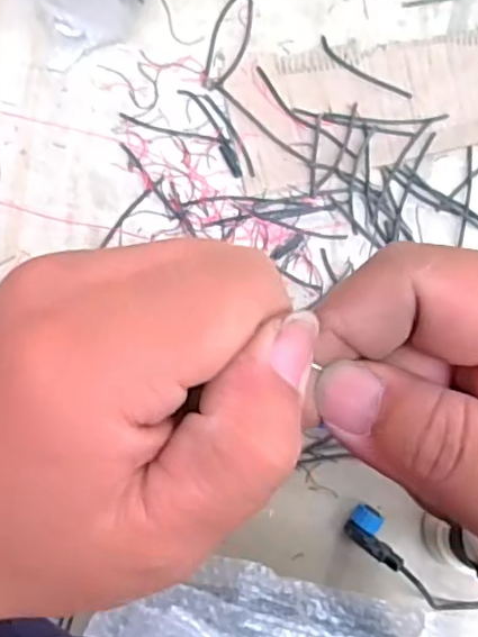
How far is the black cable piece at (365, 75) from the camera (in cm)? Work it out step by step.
Edge pixels: (320, 40), (410, 99)
Real span ~ 11.7 cm
Apparent span = sqrt((410 - 320)**2 + (99 - 40)**2) = 108 px
Focal length ~ 660 px
Depth = focal length * real span / apparent span = 660 * 11.7 / 108 = 71.5 cm
